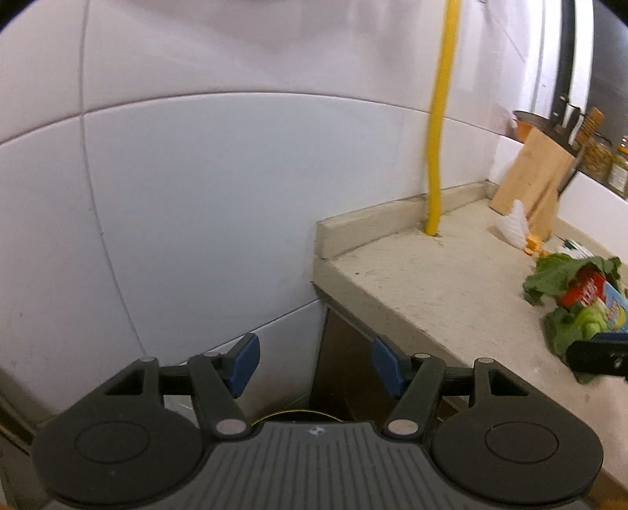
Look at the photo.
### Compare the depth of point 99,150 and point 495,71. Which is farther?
point 495,71

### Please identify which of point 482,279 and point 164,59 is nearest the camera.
point 164,59

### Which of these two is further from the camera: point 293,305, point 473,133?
point 473,133

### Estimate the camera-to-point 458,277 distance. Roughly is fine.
0.32 meters

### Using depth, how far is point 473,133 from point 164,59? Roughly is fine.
0.54 meters

